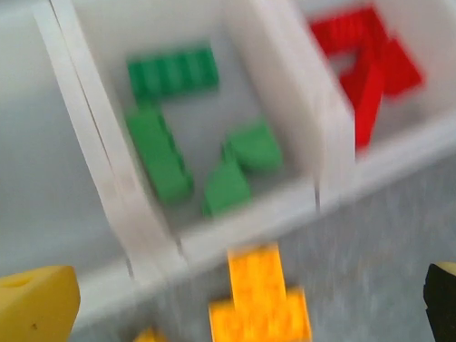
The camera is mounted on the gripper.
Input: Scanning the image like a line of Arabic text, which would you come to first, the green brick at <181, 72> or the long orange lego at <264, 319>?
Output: The long orange lego.
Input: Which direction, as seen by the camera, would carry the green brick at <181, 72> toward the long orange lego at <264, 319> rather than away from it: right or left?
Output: Right.
